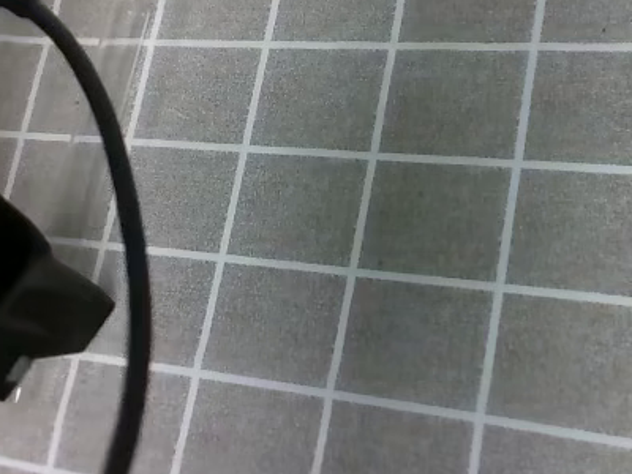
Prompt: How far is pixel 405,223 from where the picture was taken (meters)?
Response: approximately 0.297 meters

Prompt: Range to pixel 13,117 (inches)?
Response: approximately 14.5 inches

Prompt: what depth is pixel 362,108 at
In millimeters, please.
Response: approximately 313 millimeters

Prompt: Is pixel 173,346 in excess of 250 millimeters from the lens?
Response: yes

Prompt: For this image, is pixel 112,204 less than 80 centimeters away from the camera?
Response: yes

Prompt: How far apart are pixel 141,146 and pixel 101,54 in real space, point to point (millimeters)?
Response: approximately 43 millimeters

